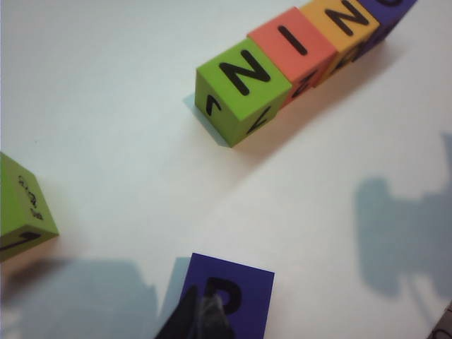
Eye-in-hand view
**Question:** If the picture were rotated 90 degrees to the left, would the blue block at (248, 285) sit above or below the yellow block at (344, 21)?
Options: below | above
**Answer:** below

**Question:** If the yellow block at (344, 21) stays put and the blue block at (248, 285) is nudged so they touch, which way is the blue block at (248, 285) nudged, left or right, as the camera sees it?
Options: right | left
**Answer:** right

